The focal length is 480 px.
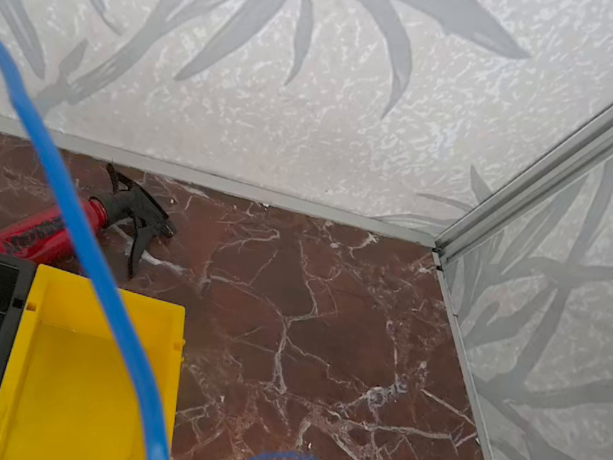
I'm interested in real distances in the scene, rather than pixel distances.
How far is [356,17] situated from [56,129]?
13.11 inches

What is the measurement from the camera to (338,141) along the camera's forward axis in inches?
24.30

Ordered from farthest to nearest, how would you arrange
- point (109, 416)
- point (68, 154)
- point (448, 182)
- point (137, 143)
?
1. point (448, 182)
2. point (137, 143)
3. point (68, 154)
4. point (109, 416)

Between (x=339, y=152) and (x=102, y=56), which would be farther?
(x=339, y=152)

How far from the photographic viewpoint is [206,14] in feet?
1.524

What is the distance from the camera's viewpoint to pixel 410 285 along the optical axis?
0.679 m

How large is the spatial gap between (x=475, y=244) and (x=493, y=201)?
0.069m

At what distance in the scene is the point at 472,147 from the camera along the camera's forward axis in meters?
0.661

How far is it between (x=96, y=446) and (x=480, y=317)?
571mm

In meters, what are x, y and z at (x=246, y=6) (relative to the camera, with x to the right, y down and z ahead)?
(-0.060, -0.188, 0.467)

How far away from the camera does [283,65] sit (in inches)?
20.53

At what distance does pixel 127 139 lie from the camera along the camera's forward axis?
0.550 m

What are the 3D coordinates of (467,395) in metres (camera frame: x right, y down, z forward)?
(0.199, 0.200, 0.631)

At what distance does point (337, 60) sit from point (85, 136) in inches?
11.31

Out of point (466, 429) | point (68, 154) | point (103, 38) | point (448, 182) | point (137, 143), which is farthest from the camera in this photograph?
point (448, 182)

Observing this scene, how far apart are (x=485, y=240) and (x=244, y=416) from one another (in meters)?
0.474

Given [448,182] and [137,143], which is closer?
[137,143]

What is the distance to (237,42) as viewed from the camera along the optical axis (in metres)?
0.490

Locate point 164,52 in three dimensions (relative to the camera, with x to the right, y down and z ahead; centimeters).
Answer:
(-14.4, -16.1, 48.2)

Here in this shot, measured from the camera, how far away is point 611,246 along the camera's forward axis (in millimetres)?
622

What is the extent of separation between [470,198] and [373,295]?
218mm

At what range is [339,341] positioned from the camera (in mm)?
562

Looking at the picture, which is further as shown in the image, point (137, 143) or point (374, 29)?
point (137, 143)
